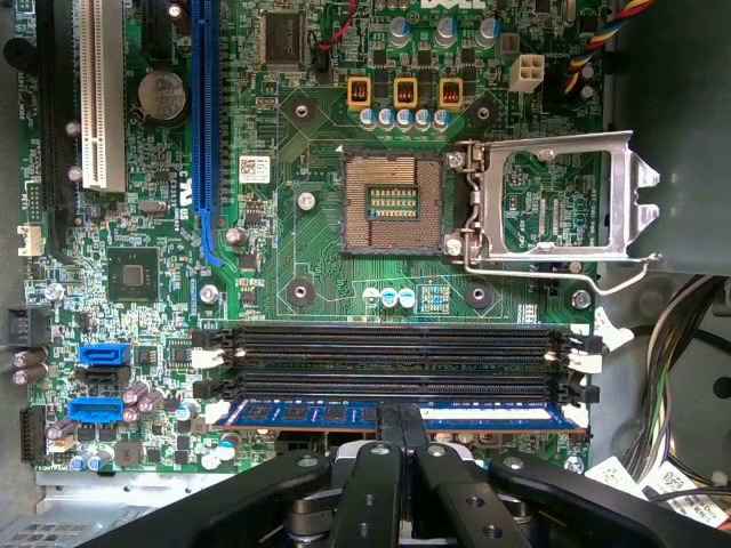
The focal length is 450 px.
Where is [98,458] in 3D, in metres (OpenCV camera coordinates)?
(-0.117, 0.079, 0.195)

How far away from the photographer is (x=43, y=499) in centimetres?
20.7

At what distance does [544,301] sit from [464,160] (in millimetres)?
68

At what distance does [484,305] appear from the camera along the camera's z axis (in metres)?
0.190

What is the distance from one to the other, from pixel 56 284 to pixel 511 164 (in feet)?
0.652

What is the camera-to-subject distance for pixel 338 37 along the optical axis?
0.181 metres

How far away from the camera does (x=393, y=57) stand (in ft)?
0.607

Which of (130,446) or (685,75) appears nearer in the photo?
(685,75)

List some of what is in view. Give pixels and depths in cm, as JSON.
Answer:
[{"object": "green motherboard", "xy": [286, 263], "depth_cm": 19.0}, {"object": "empty processor socket", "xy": [395, 203], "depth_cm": 18.8}, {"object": "ram", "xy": [297, 413], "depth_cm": 17.4}]

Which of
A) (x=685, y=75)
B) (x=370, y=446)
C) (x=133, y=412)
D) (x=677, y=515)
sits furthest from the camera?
(x=133, y=412)

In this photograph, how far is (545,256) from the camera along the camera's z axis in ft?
0.565

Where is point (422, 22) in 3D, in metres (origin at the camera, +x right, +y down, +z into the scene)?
(0.023, -0.105, 0.184)

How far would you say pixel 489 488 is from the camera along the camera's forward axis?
0.095 metres

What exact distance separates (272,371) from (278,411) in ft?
0.060

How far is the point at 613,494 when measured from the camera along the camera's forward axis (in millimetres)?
92

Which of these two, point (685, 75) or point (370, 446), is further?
point (685, 75)

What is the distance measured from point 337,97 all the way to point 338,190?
0.125ft

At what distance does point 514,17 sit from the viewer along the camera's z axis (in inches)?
7.21
